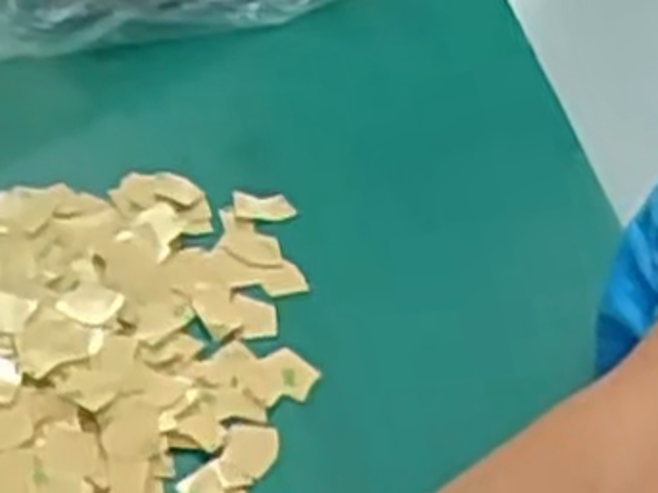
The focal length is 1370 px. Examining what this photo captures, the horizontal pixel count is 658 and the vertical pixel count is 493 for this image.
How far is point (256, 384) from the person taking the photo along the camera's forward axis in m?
0.39

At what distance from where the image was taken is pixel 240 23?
0.49m

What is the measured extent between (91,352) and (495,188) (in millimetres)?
183

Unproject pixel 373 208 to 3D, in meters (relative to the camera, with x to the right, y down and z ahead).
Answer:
(0.016, -0.014, 0.502)

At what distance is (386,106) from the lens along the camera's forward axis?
50.0 centimetres

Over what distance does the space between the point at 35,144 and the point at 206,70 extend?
7.8 centimetres

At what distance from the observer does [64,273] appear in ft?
1.31

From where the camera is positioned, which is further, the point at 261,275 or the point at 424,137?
the point at 424,137

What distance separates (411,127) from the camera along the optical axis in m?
0.50

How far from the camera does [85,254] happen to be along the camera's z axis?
407mm

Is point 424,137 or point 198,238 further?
point 424,137

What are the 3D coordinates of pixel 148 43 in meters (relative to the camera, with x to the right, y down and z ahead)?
(-0.064, -0.072, 0.482)

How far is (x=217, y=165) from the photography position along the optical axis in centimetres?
47.2

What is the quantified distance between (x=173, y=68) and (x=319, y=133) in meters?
0.06

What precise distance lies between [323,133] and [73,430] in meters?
0.18

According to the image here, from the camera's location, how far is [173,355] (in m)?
0.39

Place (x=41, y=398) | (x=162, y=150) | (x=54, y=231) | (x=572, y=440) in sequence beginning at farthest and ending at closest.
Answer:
(x=162, y=150) → (x=54, y=231) → (x=41, y=398) → (x=572, y=440)

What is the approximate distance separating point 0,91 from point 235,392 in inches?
5.19

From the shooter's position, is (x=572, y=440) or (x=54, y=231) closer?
(x=572, y=440)

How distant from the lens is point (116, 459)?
36.0 cm

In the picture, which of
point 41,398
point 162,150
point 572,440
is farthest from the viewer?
point 162,150

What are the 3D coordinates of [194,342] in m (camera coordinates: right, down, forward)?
(-0.039, 0.028, 0.395)

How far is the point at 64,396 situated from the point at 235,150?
13.8 cm
